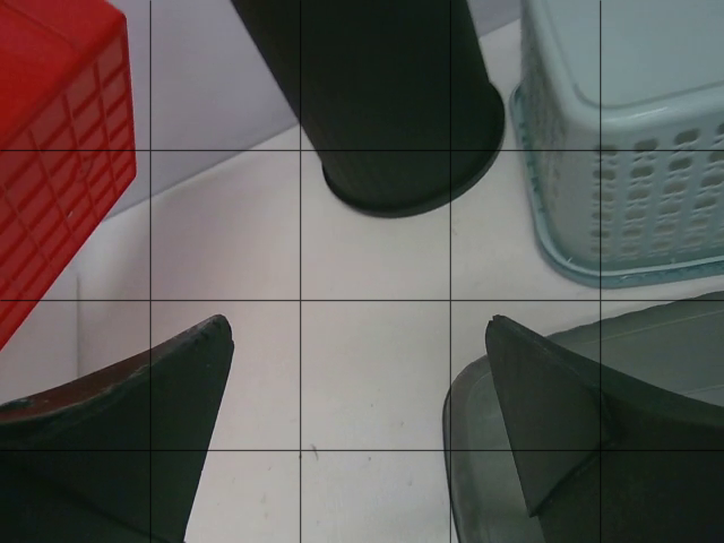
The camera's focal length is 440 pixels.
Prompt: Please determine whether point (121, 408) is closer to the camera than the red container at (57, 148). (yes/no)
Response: yes

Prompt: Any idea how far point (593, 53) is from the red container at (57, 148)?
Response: ~39.8 cm

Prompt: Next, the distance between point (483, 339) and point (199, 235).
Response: ~43.2 cm

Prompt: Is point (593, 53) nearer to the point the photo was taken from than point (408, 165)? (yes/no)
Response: yes

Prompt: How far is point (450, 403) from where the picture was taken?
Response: ~34.0 cm

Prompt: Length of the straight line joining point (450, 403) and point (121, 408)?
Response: ~29.2 cm

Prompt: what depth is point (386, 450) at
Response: ~39.5 cm

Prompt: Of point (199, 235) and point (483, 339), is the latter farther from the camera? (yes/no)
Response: no

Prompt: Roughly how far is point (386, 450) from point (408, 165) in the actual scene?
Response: ~27.8 cm

